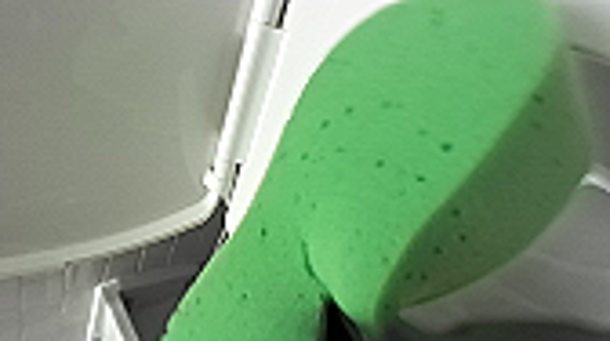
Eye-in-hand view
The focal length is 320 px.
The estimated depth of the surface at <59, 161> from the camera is 24.7 centimetres.
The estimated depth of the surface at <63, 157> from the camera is 24.7 centimetres.
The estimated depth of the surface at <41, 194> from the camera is 25.1 centimetres.
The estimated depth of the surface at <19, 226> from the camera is 25.4 centimetres.
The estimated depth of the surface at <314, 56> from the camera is 24.0 centimetres.
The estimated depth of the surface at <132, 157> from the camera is 27.3 centimetres.
